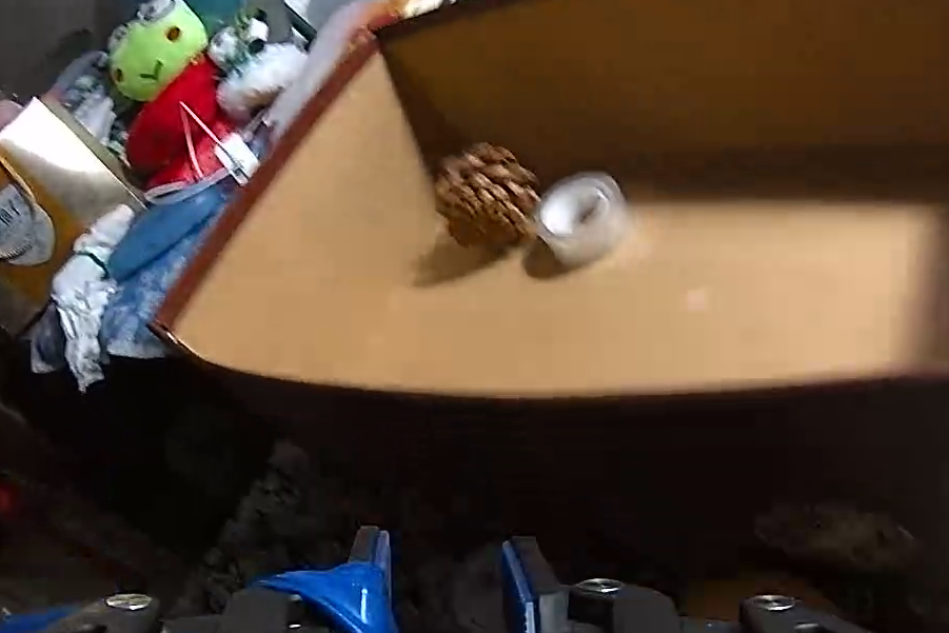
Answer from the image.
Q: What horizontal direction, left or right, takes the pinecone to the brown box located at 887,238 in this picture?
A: Right
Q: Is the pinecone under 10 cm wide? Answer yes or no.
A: Yes
